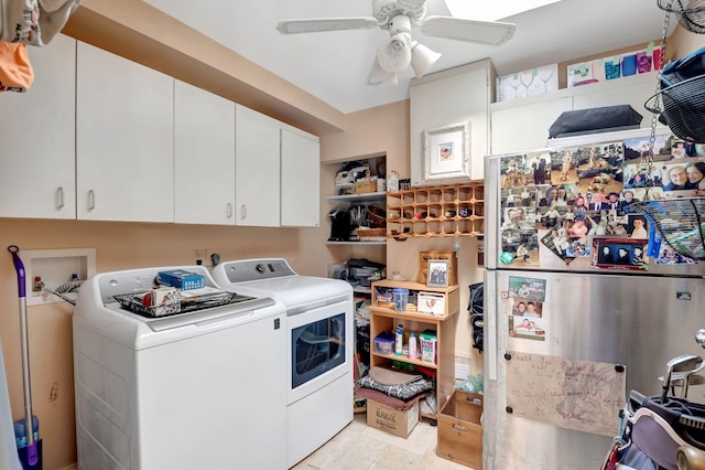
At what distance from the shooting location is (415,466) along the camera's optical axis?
1.92m

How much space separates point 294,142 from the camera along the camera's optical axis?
8.39 ft

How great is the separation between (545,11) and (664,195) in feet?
3.80

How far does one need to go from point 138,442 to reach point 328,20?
1.83 metres

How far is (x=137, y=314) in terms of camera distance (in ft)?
4.50

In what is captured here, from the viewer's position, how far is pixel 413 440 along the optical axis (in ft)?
7.12

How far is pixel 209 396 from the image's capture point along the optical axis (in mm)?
1409

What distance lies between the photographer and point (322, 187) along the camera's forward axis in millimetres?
3375

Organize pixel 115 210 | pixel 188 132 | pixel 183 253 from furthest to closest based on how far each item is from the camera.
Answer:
pixel 183 253 → pixel 188 132 → pixel 115 210

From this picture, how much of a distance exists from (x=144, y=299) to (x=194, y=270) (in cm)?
58

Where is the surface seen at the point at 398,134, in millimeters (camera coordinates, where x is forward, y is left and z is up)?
(2781, -406, 895)

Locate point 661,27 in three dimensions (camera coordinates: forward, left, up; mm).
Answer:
(1793, -1769, 1189)

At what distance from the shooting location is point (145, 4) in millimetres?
1598

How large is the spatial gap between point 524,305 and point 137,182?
6.55 feet

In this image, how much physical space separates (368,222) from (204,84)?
183 centimetres

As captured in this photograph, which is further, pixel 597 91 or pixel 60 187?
pixel 597 91

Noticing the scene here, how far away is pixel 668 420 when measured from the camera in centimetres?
71

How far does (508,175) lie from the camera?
1465mm

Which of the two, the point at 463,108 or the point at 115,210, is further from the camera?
the point at 463,108

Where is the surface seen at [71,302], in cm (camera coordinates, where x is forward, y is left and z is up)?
(166, 149, -36)

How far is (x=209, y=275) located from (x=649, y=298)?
225 cm

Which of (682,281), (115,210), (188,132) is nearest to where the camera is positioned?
(682,281)

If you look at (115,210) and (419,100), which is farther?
(419,100)
